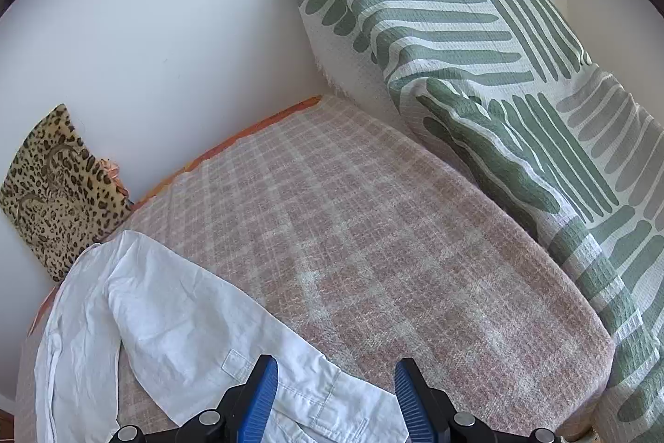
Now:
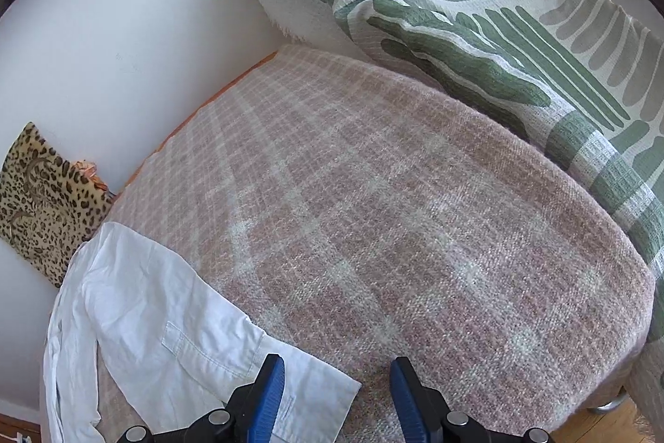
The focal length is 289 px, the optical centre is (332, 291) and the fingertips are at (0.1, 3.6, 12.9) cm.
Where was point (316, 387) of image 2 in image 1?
[387, 412]
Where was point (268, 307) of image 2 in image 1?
[341, 349]
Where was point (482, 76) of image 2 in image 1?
[512, 179]
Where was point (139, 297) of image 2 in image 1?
[183, 318]
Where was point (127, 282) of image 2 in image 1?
[162, 299]
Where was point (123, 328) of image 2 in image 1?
[166, 346]
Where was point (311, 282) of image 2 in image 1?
[380, 334]
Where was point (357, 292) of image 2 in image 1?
[418, 345]
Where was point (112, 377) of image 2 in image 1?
[146, 391]
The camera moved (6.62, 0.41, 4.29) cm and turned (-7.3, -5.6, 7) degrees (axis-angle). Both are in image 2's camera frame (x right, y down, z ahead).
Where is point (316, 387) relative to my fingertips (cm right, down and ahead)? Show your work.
Match in image 1: (387, 412)
Lens distortion: small
With the camera's turn undone = (387, 412) rotated by (7.3, 5.6, -7) degrees = (426, 364)
Shift in x = 426 - 316 = 110 px
Pixels from centre = 426 - 332 = 94 px
Depth = (focal length * move right - pixels from centre * move ahead) / shift = (289 * 6.62 - 94 * 4.29) / 110 = (1913.18 - 403.26) / 110 = 1509.92 / 110 = 13.7 cm
Right of the camera: about -0.8 cm
Down from the camera: about 4.8 cm
Offset = (right, down, depth) - fingertips = (-0.8, 4.8, 13.7) - (0.1, 3.6, 12.9) = (-0.9, 1.2, 0.8) cm
Between the fingers? maybe
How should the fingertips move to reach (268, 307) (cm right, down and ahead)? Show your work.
Match in image 1: (341, 349)
Lens distortion: small
With the camera's turn undone = (341, 349) rotated by (7.3, 5.6, -7) degrees = (374, 309)
Shift in x = 374 - 268 = 106 px
Pixels from centre = 374 - 332 = 42 px
Depth = (focal length * move right - pixels from centre * move ahead) / shift = (289 * 6.62 - 42 * 4.29) / 106 = (1913.18 - 180.18) / 106 = 1733 / 106 = 16.3 cm
Right of the camera = (x - centre x) * depth / focal length = (268 - 332) * 16.3 / 289 = -3.6 cm
Down from the camera = (y - centre y) * depth / focal length = (307 - 291) * 16.3 / 289 = 0.9 cm
Offset = (right, down, depth) - fingertips = (-3.6, 0.9, 16.3) - (0.1, 3.6, 12.9) = (-3.7, -2.7, 3.4) cm
Between the fingers? no
